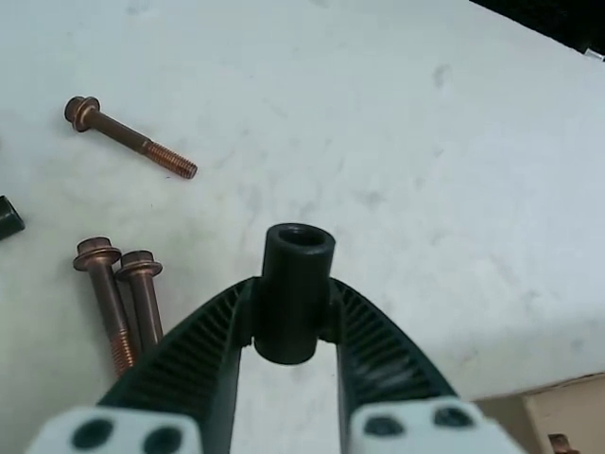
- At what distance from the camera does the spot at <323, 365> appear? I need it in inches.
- 8.0 in.
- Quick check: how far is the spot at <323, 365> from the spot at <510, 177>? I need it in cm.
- 18.3 cm.
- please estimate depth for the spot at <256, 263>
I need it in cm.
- 22.4 cm.
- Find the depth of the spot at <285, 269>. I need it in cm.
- 11.8 cm.
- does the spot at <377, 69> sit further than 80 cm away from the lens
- No.
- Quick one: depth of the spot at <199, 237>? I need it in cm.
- 22.5 cm.
